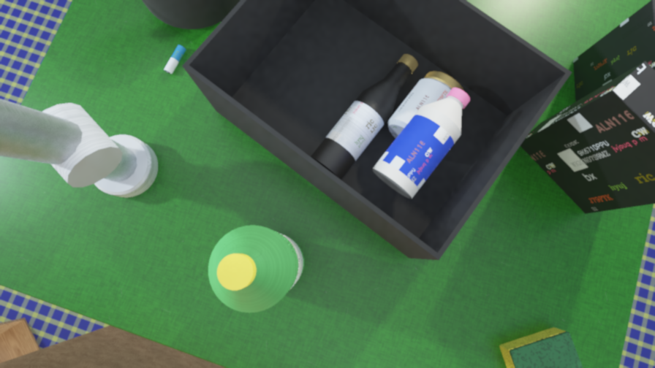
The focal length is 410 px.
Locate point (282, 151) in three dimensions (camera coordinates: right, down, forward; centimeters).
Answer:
(-6.3, -4.6, 57.4)

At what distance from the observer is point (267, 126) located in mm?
508

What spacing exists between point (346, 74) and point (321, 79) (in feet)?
0.147

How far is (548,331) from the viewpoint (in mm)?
621

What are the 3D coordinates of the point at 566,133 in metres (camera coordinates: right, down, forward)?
(0.334, -0.070, 0.572)

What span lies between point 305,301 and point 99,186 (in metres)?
0.365

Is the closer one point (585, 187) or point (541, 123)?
point (585, 187)

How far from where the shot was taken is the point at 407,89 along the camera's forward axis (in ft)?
2.281

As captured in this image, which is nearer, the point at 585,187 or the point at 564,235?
the point at 585,187

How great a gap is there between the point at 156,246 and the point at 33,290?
19.8 cm

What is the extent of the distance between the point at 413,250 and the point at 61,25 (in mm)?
703

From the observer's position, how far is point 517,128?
555 mm

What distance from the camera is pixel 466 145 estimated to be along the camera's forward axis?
0.680 meters

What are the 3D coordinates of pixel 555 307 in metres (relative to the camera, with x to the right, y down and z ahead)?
(0.358, 0.195, 0.641)

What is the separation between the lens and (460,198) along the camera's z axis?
57.7 cm

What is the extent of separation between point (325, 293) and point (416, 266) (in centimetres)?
15.0

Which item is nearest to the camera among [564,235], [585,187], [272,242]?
[272,242]

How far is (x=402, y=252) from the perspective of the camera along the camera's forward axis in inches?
25.28

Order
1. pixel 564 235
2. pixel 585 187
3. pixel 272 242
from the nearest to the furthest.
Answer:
pixel 272 242 → pixel 585 187 → pixel 564 235

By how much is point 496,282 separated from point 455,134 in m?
0.261

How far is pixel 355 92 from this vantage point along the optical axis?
2.274ft

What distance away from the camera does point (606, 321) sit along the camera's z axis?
25.15 inches
